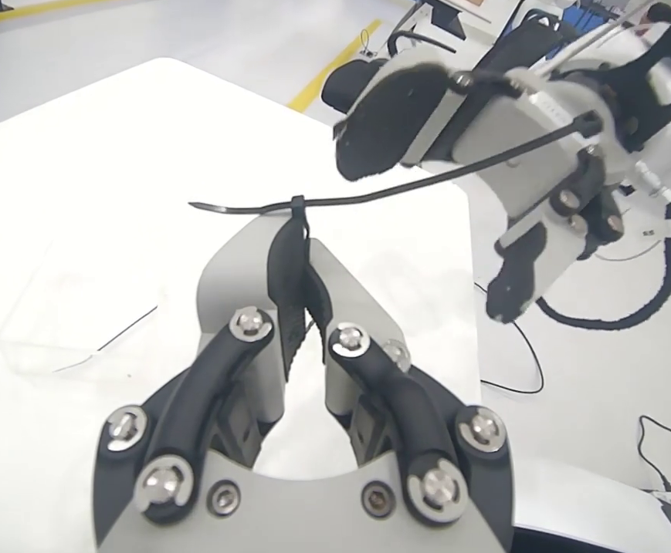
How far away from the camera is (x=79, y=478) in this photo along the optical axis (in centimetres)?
22.0

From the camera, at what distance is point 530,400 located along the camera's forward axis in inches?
50.33

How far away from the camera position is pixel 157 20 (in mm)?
2130

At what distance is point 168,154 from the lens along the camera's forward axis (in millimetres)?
434

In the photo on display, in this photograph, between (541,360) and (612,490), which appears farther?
(541,360)

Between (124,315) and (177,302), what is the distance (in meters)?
0.04

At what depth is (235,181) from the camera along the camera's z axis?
44.9 cm

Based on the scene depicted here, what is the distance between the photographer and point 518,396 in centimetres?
127.3

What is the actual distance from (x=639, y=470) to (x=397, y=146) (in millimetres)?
1569

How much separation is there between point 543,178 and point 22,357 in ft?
1.12

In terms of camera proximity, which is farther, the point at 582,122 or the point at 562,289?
the point at 562,289

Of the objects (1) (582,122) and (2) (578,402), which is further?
(2) (578,402)

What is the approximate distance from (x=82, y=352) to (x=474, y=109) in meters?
0.30

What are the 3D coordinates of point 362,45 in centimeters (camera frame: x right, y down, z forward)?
(25.1, -205.2, 309.3)

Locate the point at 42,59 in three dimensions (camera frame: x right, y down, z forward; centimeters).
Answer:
(-139.0, -102.7, 148.1)

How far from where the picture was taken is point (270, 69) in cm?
218.7

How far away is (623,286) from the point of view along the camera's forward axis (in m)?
1.90

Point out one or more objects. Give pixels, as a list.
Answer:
- thin black zip tie (232, 210)
- clear flat plastic tray (68, 311)
